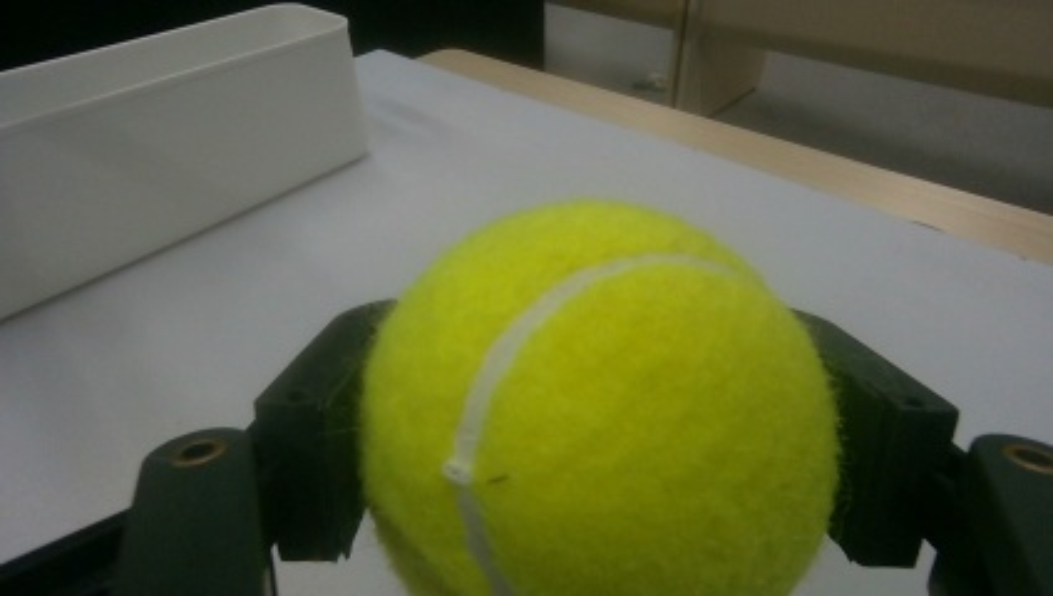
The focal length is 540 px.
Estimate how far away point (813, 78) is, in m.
2.140
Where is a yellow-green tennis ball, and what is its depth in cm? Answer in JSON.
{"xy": [597, 445], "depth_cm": 5.9}
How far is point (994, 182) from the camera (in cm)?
158.8
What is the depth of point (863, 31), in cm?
136.4
